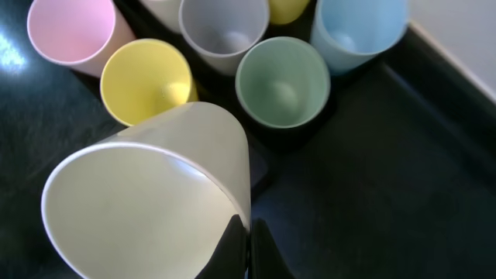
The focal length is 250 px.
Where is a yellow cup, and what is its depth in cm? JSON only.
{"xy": [147, 84], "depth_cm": 24.9}
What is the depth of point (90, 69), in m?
0.241
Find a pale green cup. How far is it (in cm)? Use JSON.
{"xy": [283, 80], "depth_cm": 27.2}
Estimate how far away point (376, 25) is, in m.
0.233
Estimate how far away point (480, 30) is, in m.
0.248
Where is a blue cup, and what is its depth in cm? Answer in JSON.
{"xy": [359, 27], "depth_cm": 24.6}
